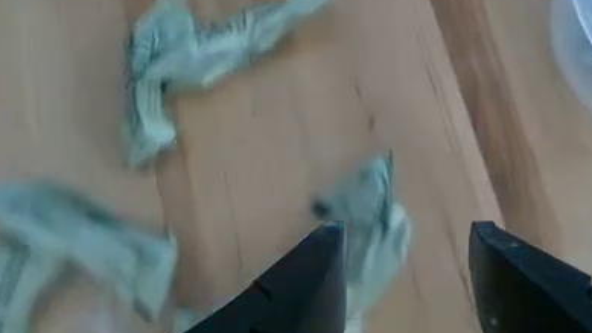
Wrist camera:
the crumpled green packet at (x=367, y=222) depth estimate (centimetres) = 14.5
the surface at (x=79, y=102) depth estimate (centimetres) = 16.4
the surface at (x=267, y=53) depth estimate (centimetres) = 16.4
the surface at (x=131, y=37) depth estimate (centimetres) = 16.2
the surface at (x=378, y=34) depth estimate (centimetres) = 16.3
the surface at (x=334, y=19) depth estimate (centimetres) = 16.5
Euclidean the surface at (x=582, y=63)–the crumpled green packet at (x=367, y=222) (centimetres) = 8.6
